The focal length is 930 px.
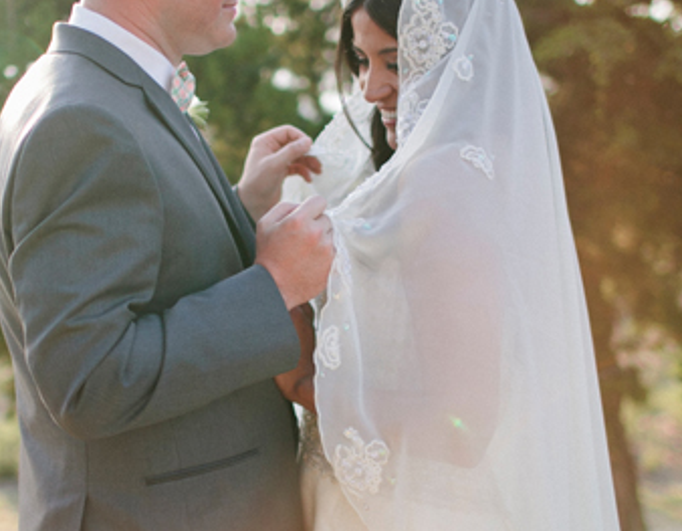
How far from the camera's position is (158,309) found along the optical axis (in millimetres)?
1523

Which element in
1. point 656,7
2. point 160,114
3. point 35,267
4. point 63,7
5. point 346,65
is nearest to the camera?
point 35,267

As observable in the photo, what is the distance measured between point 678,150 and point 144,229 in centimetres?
332

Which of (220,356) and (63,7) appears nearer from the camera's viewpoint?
(220,356)

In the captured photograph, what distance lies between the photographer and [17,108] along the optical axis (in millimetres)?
1604

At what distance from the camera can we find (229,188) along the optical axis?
1.75 metres

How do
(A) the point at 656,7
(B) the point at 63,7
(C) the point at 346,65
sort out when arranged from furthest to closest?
(A) the point at 656,7 → (B) the point at 63,7 → (C) the point at 346,65

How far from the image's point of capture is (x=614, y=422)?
4.43m

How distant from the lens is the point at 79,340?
4.33 ft

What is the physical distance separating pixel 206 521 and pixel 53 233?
1.86 ft

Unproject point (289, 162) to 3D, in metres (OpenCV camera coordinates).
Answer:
(-0.11, -0.21, 1.99)

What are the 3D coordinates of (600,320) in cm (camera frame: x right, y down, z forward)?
(124, 27, 458)

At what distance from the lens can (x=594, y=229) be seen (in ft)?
14.6

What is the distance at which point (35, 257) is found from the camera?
1.38 meters

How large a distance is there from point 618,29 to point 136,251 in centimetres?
301

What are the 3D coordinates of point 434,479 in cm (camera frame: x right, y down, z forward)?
(17, 39, 166)

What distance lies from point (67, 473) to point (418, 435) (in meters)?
0.62

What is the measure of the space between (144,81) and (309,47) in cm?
255

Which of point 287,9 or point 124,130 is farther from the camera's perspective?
point 287,9

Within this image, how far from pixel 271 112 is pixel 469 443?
7.41 ft

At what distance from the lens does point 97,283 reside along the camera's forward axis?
1348 millimetres

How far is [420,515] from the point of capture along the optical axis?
1.65 m

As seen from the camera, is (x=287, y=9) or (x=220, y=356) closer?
(x=220, y=356)
